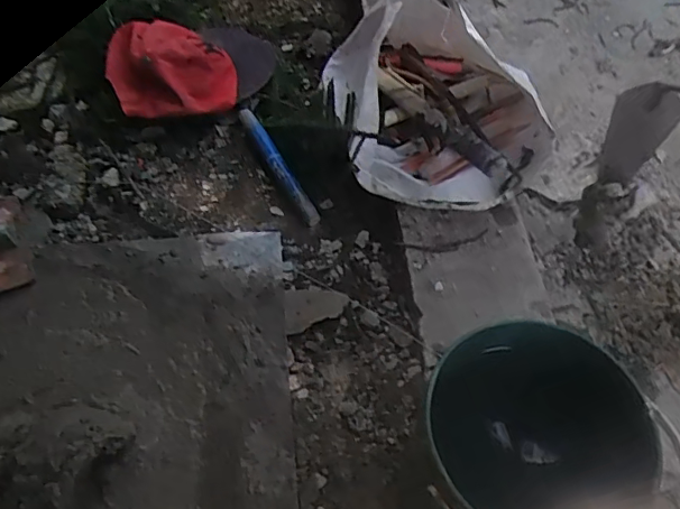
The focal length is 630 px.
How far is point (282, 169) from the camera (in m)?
0.895
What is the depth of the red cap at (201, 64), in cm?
97.5
